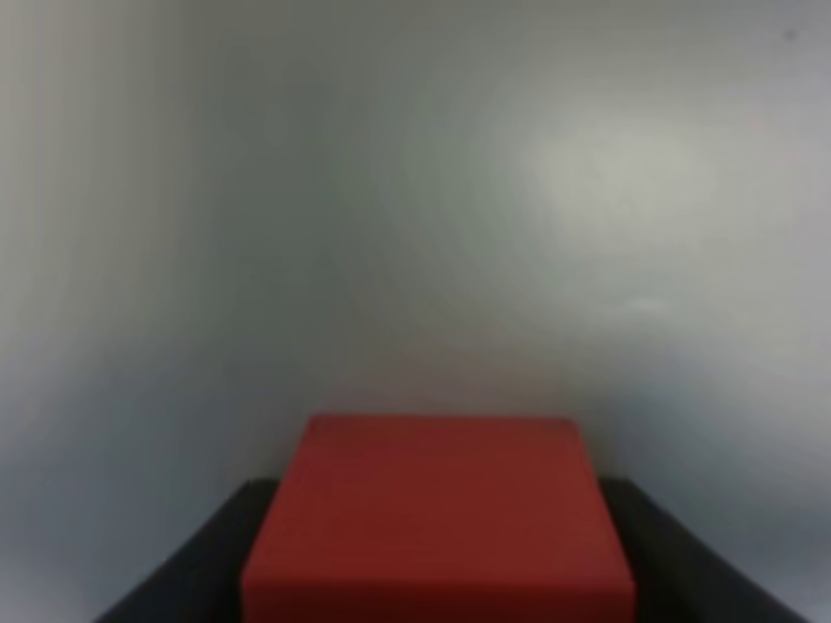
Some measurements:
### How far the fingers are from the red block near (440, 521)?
1.2 in.

